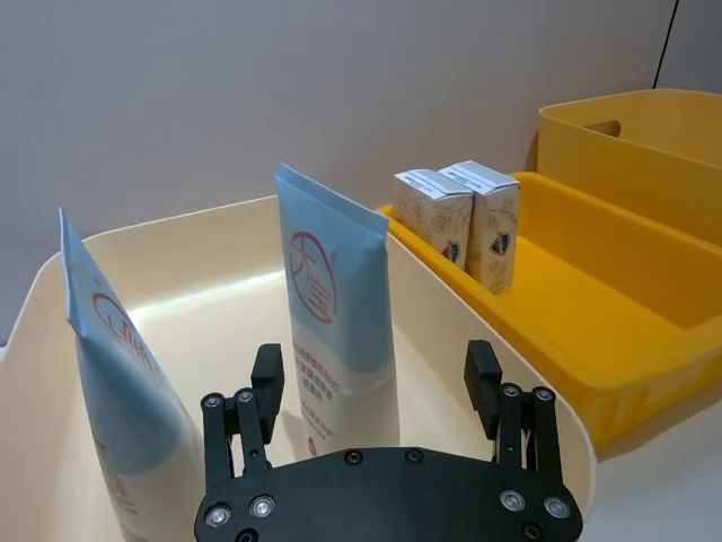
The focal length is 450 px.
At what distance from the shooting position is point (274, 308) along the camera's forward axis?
396 mm

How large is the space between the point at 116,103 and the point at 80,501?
270 millimetres

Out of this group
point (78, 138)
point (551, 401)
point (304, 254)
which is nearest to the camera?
point (551, 401)

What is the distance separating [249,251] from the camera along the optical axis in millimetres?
419

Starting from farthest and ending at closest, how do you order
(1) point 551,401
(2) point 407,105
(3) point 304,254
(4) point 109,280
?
(2) point 407,105
(4) point 109,280
(3) point 304,254
(1) point 551,401

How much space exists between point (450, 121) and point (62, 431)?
411mm

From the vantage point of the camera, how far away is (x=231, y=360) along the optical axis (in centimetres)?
34.4

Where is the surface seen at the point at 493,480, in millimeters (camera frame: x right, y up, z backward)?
(34, -52, -111)

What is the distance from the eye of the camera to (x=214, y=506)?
0.110m

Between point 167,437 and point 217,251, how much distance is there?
0.283 metres

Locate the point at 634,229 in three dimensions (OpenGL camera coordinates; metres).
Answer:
(0.217, 0.034, -0.347)

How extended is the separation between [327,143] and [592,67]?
1.019ft

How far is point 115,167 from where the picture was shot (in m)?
0.350

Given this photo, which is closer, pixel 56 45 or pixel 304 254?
pixel 304 254

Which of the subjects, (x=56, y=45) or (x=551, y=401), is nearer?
(x=551, y=401)

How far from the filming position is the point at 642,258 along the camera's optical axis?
1.143 feet

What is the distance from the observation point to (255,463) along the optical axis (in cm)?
13.3

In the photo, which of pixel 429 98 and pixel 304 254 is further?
pixel 429 98

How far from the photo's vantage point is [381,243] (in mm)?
138

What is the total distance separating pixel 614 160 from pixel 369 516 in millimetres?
392

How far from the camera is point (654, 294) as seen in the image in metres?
0.347

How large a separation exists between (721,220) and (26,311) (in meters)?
0.481

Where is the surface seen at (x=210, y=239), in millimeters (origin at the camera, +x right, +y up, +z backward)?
(-135, 30, -401)
